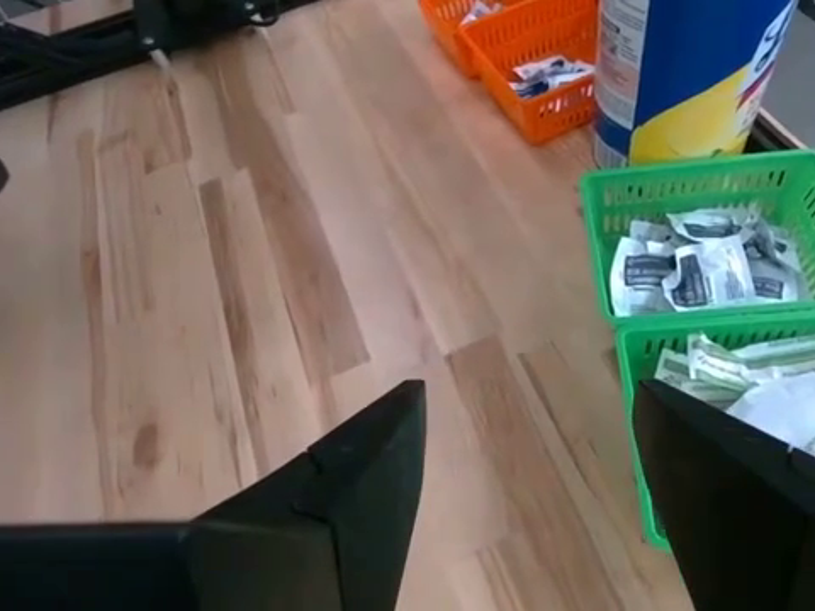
- If the white packet at (710,282) were slid sideways to the nearer side edge of the photo, which edge would it reach, right or left?
= right
- Does moving the white packet at (710,282) to the image centre require decreasing its x-coordinate?
= yes
